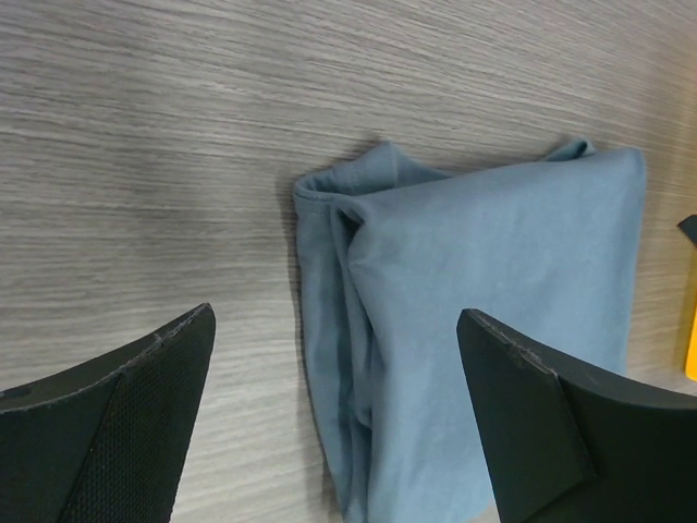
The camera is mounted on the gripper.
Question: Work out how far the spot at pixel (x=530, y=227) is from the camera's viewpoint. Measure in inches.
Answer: About 9.2in.

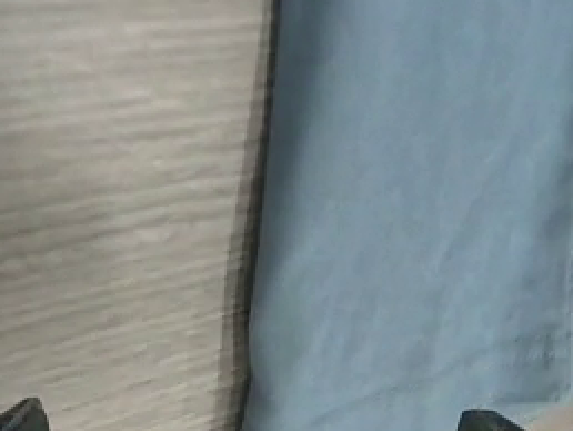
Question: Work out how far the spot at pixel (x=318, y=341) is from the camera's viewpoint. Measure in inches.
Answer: About 8.5in.

